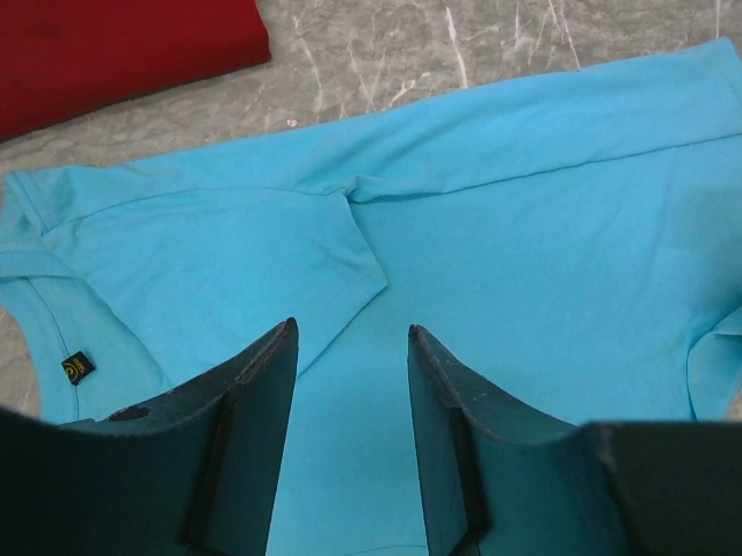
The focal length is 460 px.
<question>If the gripper stays put, must the small dark label at column 78, row 365 move to the right to align with it? Yes or no?</question>
<answer>yes</answer>
<question>Does 6 in of forward motion undershoot the small dark label at column 78, row 365, in terms of where the gripper's fingertips end up? Yes or no?</question>
<answer>no</answer>
<question>For the gripper to distance itself from the turquoise cloth at column 547, row 220, does it need to move left or right?</question>
<answer>left</answer>
<question>If the robot picked up the turquoise cloth at column 547, row 220 and carried it over to the small dark label at column 78, row 365, would it move up or down in the image?</question>
<answer>down</answer>
